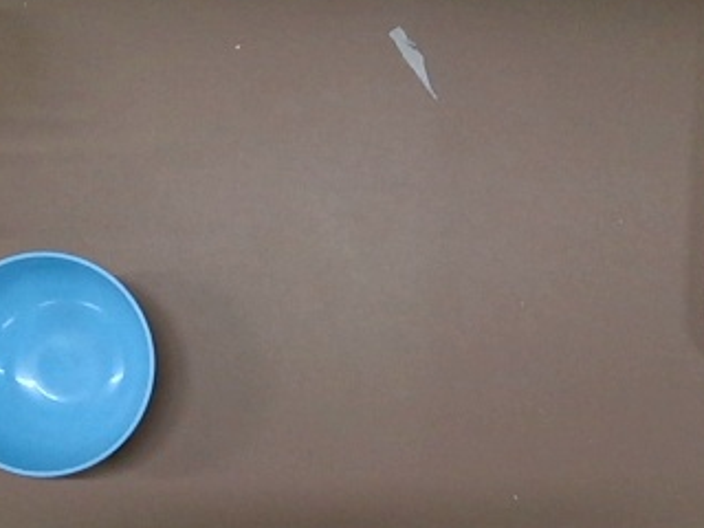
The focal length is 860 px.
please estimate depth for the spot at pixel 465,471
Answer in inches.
21.5
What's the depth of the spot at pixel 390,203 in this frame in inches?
22.1
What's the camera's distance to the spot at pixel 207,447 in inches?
21.4
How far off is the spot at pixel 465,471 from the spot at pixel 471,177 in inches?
7.5
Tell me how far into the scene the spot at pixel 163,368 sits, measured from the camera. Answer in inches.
21.6
